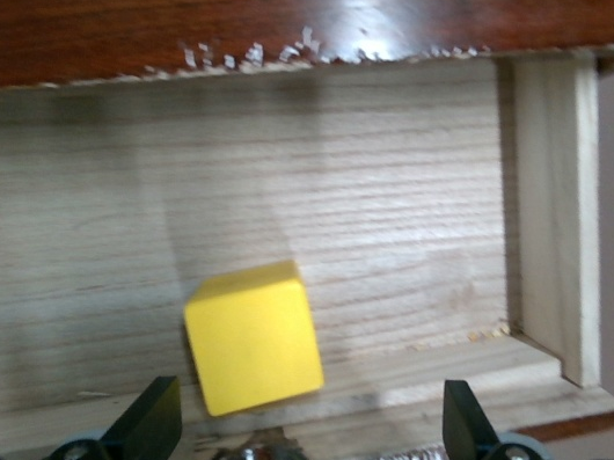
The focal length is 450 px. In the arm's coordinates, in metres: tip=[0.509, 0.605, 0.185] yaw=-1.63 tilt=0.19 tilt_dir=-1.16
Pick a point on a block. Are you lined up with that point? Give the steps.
Block: pixel (253, 336)
Going straight down, the gripper lands at: (309, 367)
Error right in the picture ≈ -0.023 m
Error up in the picture ≈ 0.014 m
Picture right, in the arm's axes = (cos(yaw), sin(yaw)) = (cos(-1.63), sin(-1.63)) = (-0.059, -0.998)
Picture up, in the arm's axes = (-sin(yaw), cos(yaw)) = (0.998, -0.059)
Move = error right × picture right + error up × picture up = -0.023 × (-0.059, -0.998) + 0.014 × (0.998, -0.059) = (0.015, 0.022) m
Goal = tip + move = (0.509, 0.605) + (0.015, 0.022) = (0.524, 0.627) m
Distance to move = √(0.015² + 0.022²) = 0.027 m
Lined up (within 0.02 m)? 0.027 ≥ 0.02, so no
